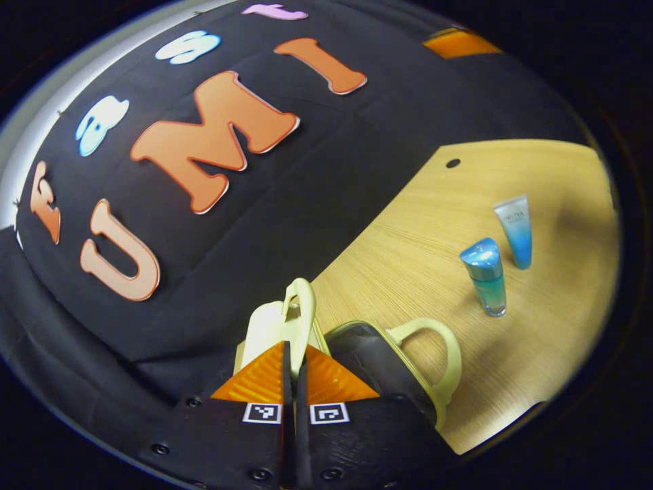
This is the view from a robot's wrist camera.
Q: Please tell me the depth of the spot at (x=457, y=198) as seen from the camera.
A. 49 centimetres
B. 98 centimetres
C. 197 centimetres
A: A.
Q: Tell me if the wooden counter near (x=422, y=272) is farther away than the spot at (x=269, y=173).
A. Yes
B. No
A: B.
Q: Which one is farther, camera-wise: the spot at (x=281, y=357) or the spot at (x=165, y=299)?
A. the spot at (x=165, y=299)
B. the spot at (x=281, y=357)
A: A.
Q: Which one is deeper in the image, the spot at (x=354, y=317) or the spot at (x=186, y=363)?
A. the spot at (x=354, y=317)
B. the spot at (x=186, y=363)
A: B.
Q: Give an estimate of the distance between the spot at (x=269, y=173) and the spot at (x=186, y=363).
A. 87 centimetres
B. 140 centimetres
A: A.
